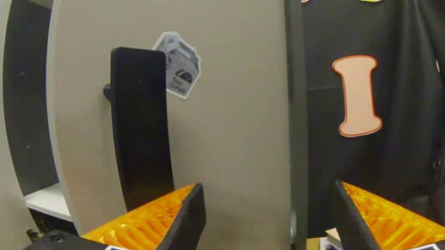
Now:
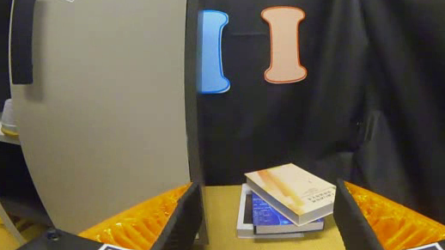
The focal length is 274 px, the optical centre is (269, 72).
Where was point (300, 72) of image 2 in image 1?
[375, 123]
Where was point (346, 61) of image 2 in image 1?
[420, 105]
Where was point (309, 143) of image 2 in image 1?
[385, 191]
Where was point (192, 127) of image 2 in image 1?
[300, 216]
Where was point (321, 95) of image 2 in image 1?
[396, 144]
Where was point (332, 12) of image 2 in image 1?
[401, 56]
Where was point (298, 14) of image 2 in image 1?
[370, 62]
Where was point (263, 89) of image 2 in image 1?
[338, 144]
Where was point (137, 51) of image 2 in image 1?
[236, 141]
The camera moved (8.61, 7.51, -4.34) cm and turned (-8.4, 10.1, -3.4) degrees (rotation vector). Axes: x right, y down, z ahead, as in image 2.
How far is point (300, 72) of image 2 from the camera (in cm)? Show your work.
Match in image 1: (375, 123)
Lens distortion: too large to triangulate
Estimated depth ≈ 102.8 cm
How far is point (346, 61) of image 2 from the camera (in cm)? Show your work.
Match in image 1: (420, 105)
Lens distortion: too large to triangulate
Estimated depth ≈ 103.1 cm
